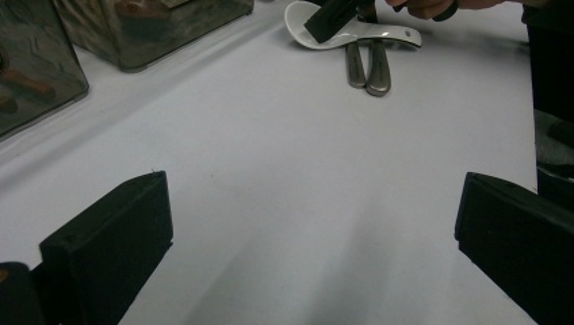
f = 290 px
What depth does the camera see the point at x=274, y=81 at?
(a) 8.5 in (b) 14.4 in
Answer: (a) 8.5 in
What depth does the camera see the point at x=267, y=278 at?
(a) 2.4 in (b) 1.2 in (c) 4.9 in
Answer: (c) 4.9 in
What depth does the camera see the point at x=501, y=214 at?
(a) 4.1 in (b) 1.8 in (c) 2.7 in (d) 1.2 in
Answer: (c) 2.7 in
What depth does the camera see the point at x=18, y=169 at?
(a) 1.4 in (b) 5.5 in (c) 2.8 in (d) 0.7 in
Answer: (b) 5.5 in
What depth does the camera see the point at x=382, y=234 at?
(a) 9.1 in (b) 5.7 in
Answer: (b) 5.7 in
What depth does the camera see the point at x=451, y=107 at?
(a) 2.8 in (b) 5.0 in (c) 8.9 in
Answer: (c) 8.9 in
